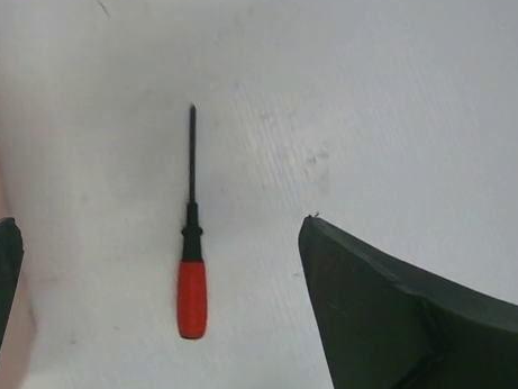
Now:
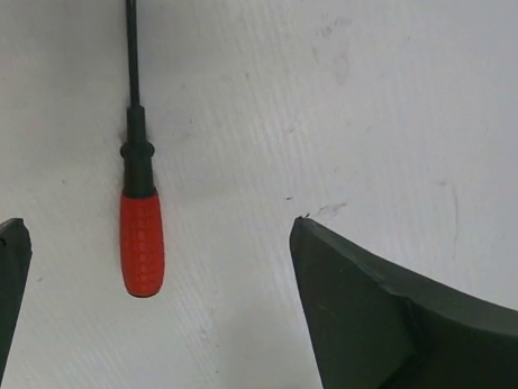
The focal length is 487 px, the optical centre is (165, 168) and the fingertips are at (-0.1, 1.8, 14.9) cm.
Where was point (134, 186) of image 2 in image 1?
[188, 254]
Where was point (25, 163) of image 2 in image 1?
[118, 240]
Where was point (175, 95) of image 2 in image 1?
[218, 198]
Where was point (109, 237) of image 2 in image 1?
[169, 296]
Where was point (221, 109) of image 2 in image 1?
[247, 207]
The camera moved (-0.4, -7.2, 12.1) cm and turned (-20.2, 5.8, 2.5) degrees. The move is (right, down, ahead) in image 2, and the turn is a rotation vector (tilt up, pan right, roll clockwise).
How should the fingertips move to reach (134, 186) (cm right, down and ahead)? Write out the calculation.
In image 1: (188, 254)
Lens distortion: small
With the camera's turn undone = (188, 254) rotated by (20.2, -5.8, -2.5) degrees = (138, 80)
Parallax in y = 80 − 186 = -106 px
Pixels from centre = 80 − 168 = -88 px
Depth = (focal length × move down − pixels from centre × move ahead) ÷ parallax = (487 × (-7.2) − (-88) × 12.1) ÷ (-106) = (-3506.4 − (-1064.8)) ÷ (-106) = -2441.6 ÷ (-106) = 23.0 cm
Right of the camera = (x − centre x) × depth ÷ focal length = (134 − 165) × 23.0 ÷ 487 = -1.5 cm
Down from the camera = (y − centre y) × depth ÷ focal length = (186 − 168) × 23.0 ÷ 487 = 0.9 cm
From the fingertips = (right, down, depth) − fingertips = (-1.5, 0.9, 23.0) − (-0.1, 1.8, 14.9) = (-1.4, -0.9, 8.1) cm
Is that point where the fingertips would close? no
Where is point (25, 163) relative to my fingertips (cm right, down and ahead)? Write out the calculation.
In image 1: (118, 240)
Lens distortion: small
With the camera's turn undone = (118, 240) rotated by (20.2, -5.8, -2.5) degrees = (66, 69)
Parallax in y = 69 − 163 = -94 px
Pixels from centre = 69 − 168 = -99 px
Depth = (focal length × move down − pixels from centre × move ahead) ÷ parallax = (487 × (-7.2) − (-99) × 12.1) ÷ (-94) = (-3506.4 − (-1197.9)) ÷ (-94) = -2308.5 ÷ (-94) = 24.6 cm
Right of the camera = (x − centre x) × depth ÷ focal length = (25 − 165) × 24.6 ÷ 487 = -7.1 cm
Down from the camera = (y − centre y) × depth ÷ focal length = (163 − 168) × 24.6 ÷ 487 = -0.3 cm
From the fingertips = (right, down, depth) − fingertips = (-7.1, -0.3, 24.6) − (-0.1, 1.8, 14.9) = (-7.0, -2.1, 9.7) cm
Is that point where the fingertips would close? no
